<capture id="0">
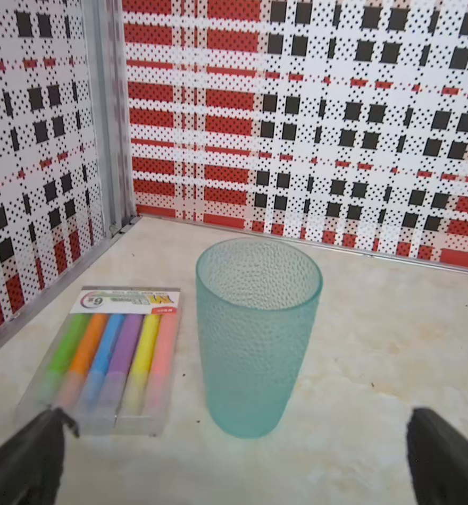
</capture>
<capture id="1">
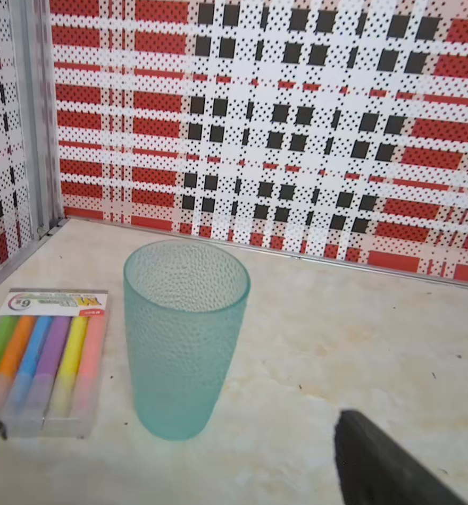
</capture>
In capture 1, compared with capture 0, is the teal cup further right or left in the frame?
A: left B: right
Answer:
A
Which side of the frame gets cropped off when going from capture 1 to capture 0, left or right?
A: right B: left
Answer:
A
